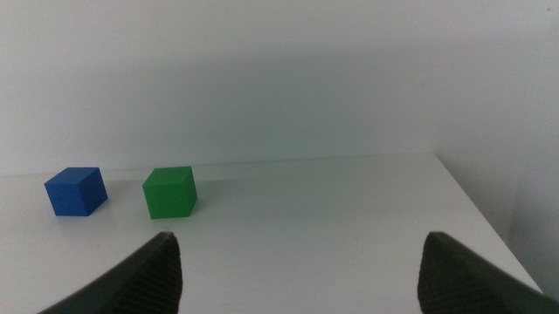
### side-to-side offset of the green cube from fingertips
Should be 0.145 meters to the left.

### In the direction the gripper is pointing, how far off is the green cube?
Still 0.353 meters.

